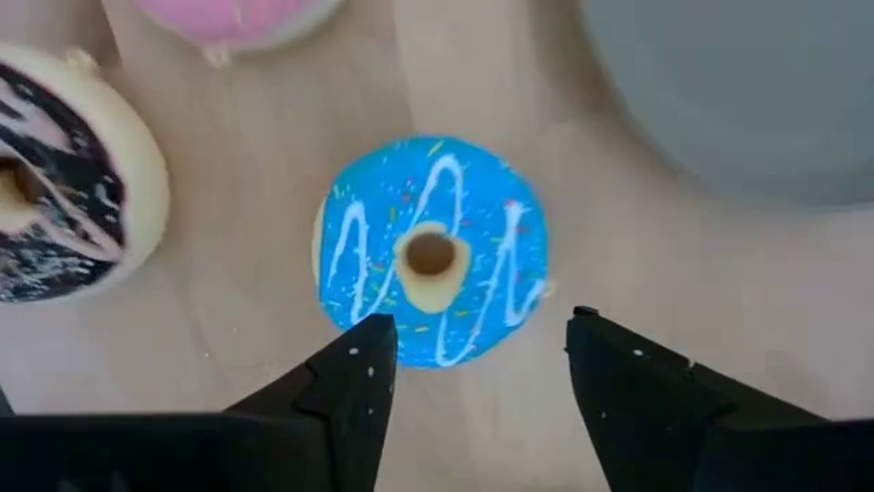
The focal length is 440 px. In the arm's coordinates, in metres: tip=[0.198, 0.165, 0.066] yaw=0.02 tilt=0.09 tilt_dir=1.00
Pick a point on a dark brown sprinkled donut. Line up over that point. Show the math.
Dark brown sprinkled donut: pixel (49, 178)
Where the gripper would land: (460, 261)
Error right in the picture ~ -0.133 m
Error up in the picture ~ 0.031 m
Picture right, in the arm's axes = (cos(yaw), sin(yaw)) = (cos(0.02), sin(0.02)) = (1.000, 0.020)
Picture up, in the arm's axes = (-sin(yaw), cos(yaw)) = (-0.020, 1.000)
Move = error right * picture right + error up * picture up = -0.133 * (1.000, 0.020) + 0.031 * (-0.020, 1.000) = (-0.134, 0.028) m
Target = tip + move = (0.198, 0.165) + (-0.134, 0.028) = (0.064, 0.193) m
Length of the move = sqrt((-0.134)**2 + 0.028**2) = 0.137 m
Lined up to begin with (within 0.02 m)? 0.137 >= 0.02, so no
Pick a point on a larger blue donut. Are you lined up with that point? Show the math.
Larger blue donut: pixel (430, 253)
Where the gripper would land: (460, 261)
Error right in the picture ~ -0.010 m
Error up in the picture ~ 0.001 m
Picture right, in the arm's axes = (cos(yaw), sin(yaw)) = (cos(0.02), sin(0.02)) = (1.000, 0.020)
Picture up, in the arm's axes = (-sin(yaw), cos(yaw)) = (-0.020, 1.000)
Move = error right * picture right + error up * picture up = -0.010 * (1.000, 0.020) + 0.001 * (-0.020, 1.000) = (-0.010, 0.001) m
Target = tip + move = (0.198, 0.165) + (-0.010, 0.001) = (0.188, 0.166) m
Length of the move = sqrt((-0.010)**2 + 0.001**2) = 0.010 m
Lined up (within 0.02 m)? 0.010 < 0.02, so yes
